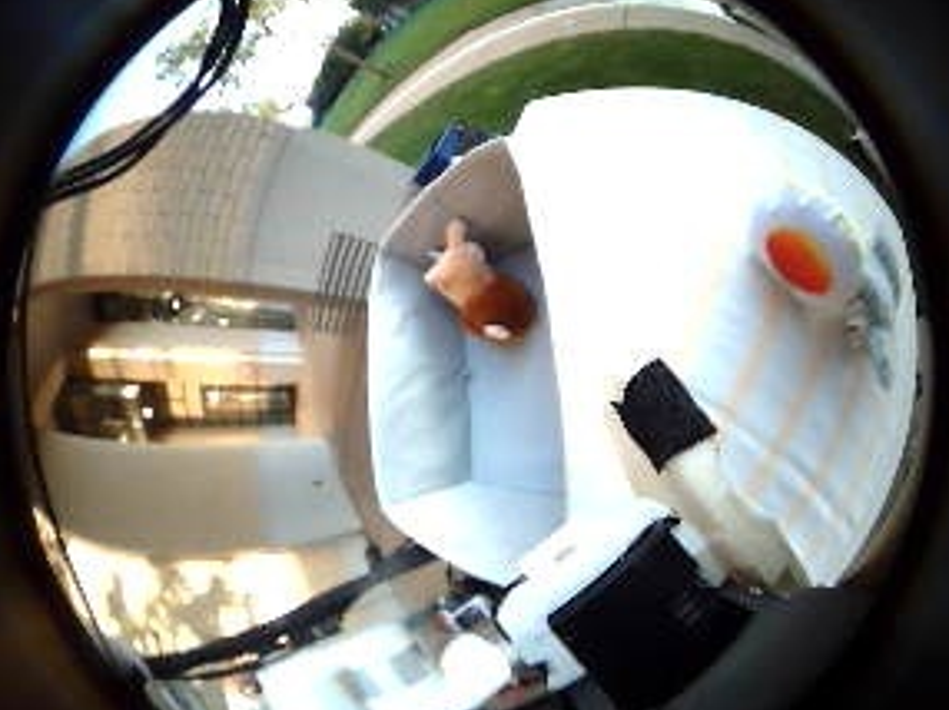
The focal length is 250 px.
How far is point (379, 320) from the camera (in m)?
0.309
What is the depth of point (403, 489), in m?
0.288
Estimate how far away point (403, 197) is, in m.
1.199
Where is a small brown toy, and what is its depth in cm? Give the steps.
Location: (496, 303)
Edge pixels: (446, 253), (519, 334)
Apparent span = √((519 - 446)² + (334 - 253)²) = 109 px
Physical span ≈ 13.0 cm
Distance from the camera = focal length · physical span / apparent span = 250 · 13.0 / 109 = 29.8 cm
